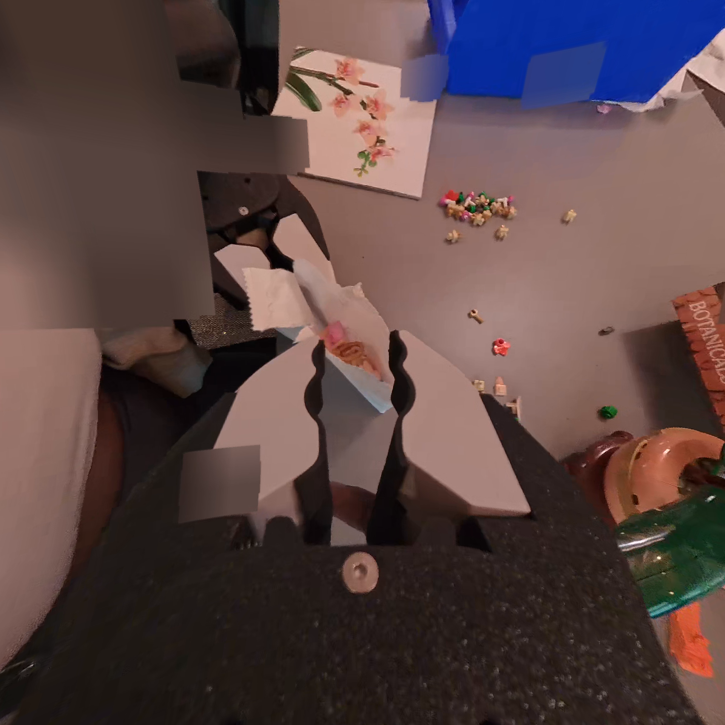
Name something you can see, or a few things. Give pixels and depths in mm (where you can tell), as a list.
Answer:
- blue bin (569, 43)
- printed orchid booklet (372, 129): 339 mm
- paper bag (352, 314): 168 mm

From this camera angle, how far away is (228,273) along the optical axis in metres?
0.195

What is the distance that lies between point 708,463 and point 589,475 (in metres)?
0.059

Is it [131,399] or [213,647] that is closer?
[213,647]

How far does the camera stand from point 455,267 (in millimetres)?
290

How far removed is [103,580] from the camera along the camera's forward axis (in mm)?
51

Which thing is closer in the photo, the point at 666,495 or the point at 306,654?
the point at 306,654

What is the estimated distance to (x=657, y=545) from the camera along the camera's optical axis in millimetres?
123

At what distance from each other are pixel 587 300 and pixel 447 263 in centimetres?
13.7

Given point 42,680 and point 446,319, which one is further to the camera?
point 446,319

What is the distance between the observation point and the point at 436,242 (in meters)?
0.298

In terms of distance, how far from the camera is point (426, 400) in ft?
0.296

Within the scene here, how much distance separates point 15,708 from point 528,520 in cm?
35.4

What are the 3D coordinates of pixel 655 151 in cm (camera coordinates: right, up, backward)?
(35.3, 25.4, -36.6)

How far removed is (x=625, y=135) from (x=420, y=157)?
0.880ft

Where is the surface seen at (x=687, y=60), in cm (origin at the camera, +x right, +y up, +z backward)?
(36.4, 33.9, -34.1)

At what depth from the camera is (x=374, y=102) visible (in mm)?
353

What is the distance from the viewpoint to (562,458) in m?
0.238
